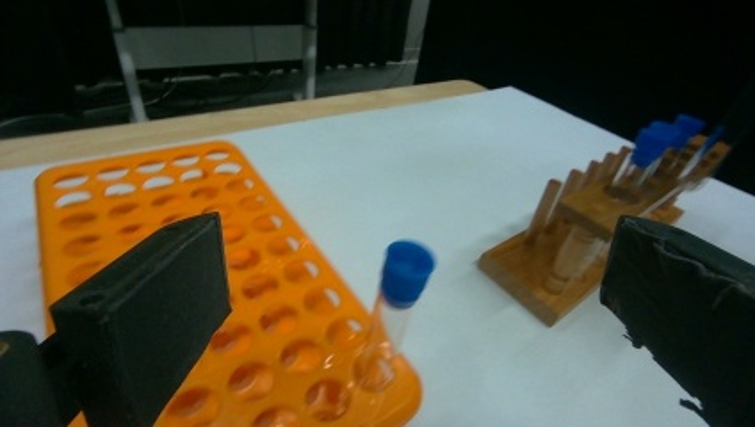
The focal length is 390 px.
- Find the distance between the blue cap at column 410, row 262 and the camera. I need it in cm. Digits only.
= 12.3
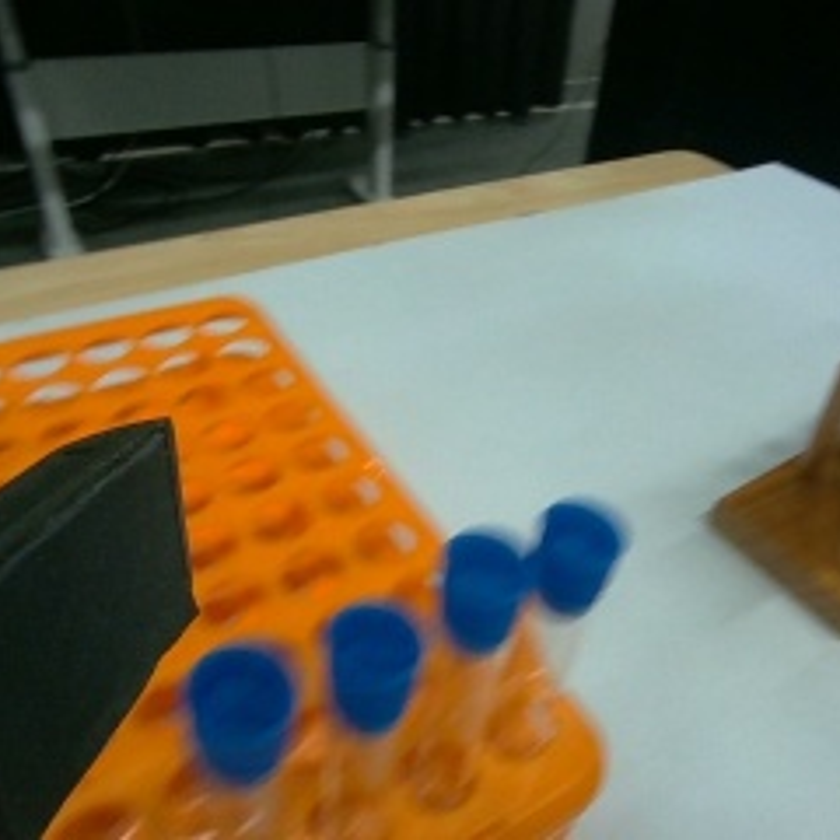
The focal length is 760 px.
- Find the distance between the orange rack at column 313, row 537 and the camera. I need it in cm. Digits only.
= 22.3
